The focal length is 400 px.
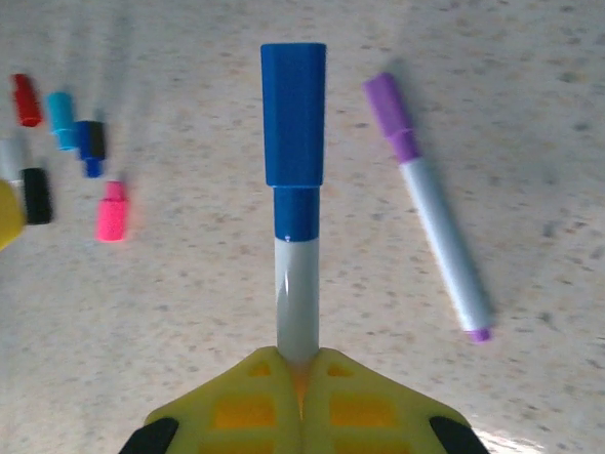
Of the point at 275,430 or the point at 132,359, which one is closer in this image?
the point at 275,430

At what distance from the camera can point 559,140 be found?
139mm

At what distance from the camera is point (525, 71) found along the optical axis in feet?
0.464

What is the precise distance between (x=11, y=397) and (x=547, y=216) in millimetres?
392

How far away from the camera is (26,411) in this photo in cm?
31.0

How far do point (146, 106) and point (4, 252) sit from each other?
18.7 cm

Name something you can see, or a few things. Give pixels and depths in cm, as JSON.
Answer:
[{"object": "red cap", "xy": [26, 98], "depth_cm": 26.5}, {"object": "dark blue cap", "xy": [92, 143], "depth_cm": 23.4}, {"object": "black cap", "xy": [36, 195], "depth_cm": 26.7}, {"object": "purple pen", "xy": [437, 236], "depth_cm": 15.6}, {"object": "desk", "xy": [213, 313], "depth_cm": 21.5}, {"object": "blue pen", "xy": [296, 282], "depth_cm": 8.2}]

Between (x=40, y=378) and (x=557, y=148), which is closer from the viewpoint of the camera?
(x=557, y=148)

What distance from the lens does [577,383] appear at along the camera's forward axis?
0.142 metres

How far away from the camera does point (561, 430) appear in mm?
146

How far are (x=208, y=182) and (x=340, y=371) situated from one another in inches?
5.92

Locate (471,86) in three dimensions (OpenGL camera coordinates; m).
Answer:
(0.063, 0.053, -0.150)

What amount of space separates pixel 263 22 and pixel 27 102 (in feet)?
0.608

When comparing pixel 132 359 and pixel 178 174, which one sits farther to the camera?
pixel 132 359

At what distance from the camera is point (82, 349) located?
27.0 cm

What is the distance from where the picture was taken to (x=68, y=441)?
28.7 cm

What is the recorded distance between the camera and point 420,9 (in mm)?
155

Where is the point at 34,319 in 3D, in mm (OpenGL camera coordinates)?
(-200, -69, -294)
